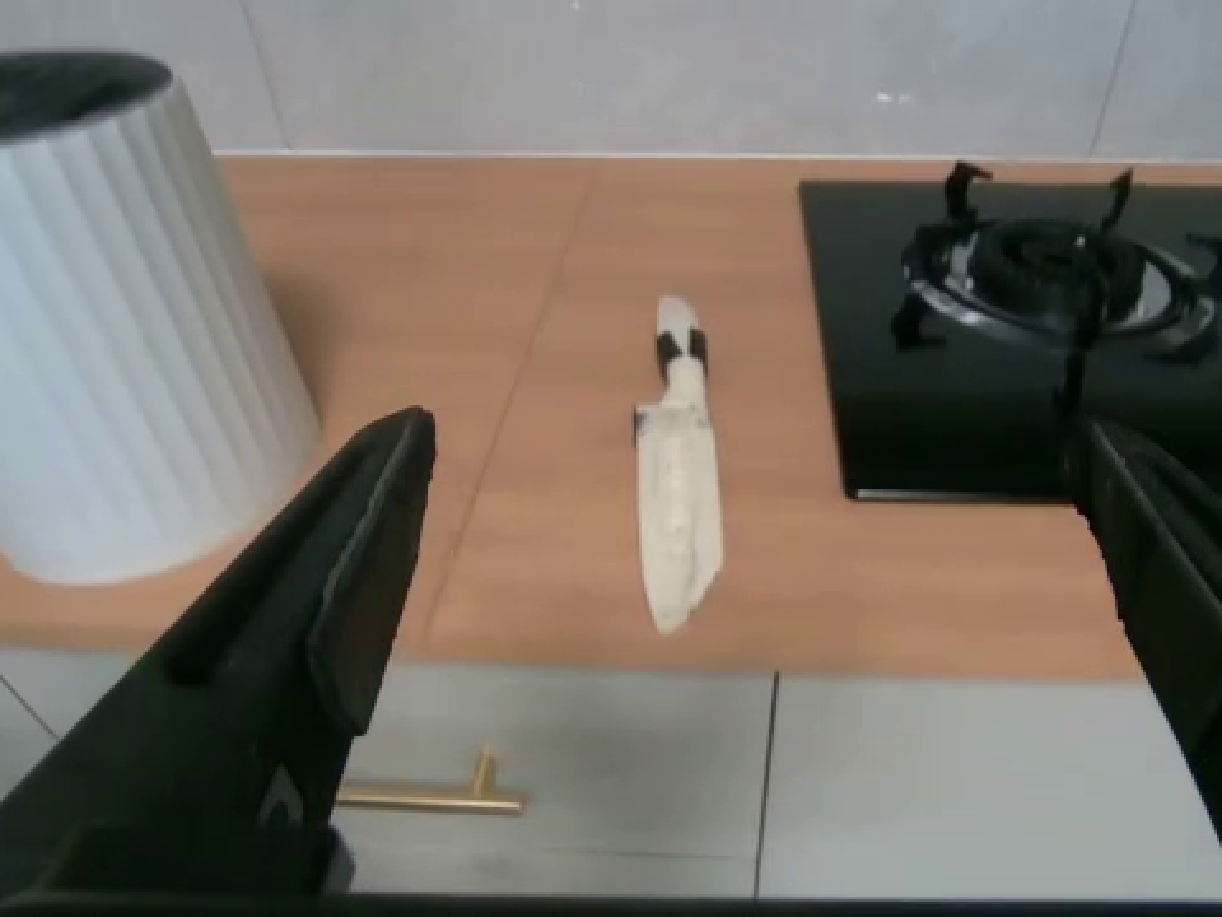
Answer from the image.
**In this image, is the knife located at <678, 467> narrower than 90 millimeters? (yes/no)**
yes

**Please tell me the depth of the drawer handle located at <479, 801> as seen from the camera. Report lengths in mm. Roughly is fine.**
469

